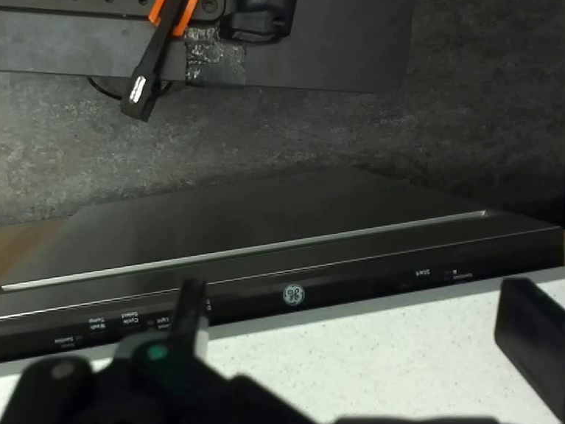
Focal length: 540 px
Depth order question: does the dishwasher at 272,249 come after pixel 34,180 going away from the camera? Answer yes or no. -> No.
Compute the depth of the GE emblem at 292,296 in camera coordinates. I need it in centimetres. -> 52 cm.
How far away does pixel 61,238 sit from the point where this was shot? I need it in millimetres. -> 868 mm.
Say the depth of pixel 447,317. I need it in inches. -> 19 in.
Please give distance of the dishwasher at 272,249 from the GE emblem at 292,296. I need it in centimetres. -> 11 cm.
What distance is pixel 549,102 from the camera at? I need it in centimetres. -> 152 cm.
